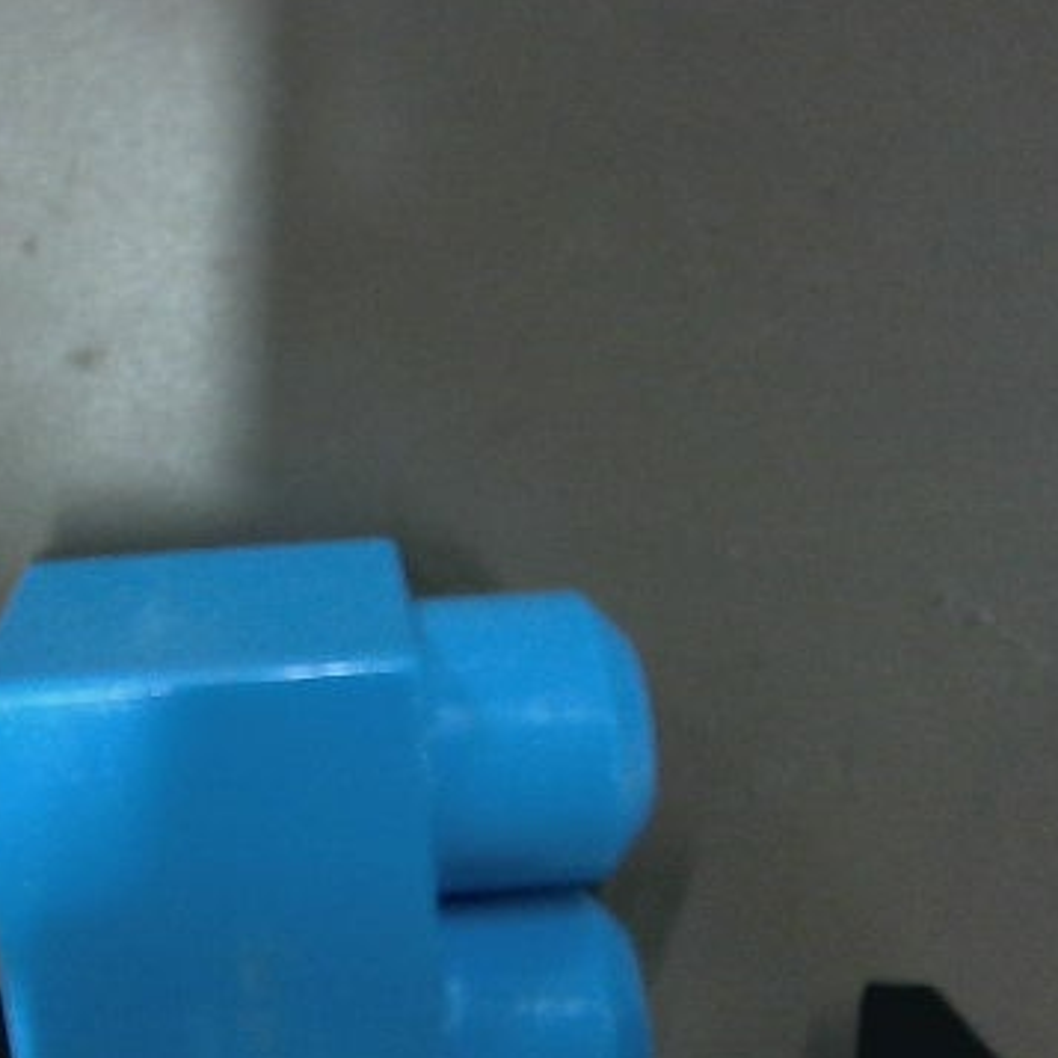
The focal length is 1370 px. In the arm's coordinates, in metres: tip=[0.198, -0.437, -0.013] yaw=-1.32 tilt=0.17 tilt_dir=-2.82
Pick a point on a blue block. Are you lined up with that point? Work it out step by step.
Blue block: pixel (262, 772)
Spot straight below the gripper: (446, 1005)
Error right in the image ≈ -0.018 m
Error up in the image ≈ 0.051 m
Image right, in the arm's axes = (cos(yaw), sin(yaw)) = (cos(-1.32), sin(-1.32)) = (0.248, -0.969)
Image up, in the arm's axes = (-sin(yaw), cos(yaw)) = (0.969, 0.248)
Move = error right · image right + error up · image up = -0.018 · (0.248, -0.969) + 0.051 · (0.969, 0.248) = (0.045, 0.030) m
New position = tip + move = (0.198, -0.437) + (0.045, 0.030) = (0.243, -0.407) m
Length of the move = √(0.045² + 0.030²) = 0.054 m
Lined up (within 0.02 m)? 0.054 ≥ 0.02, so no
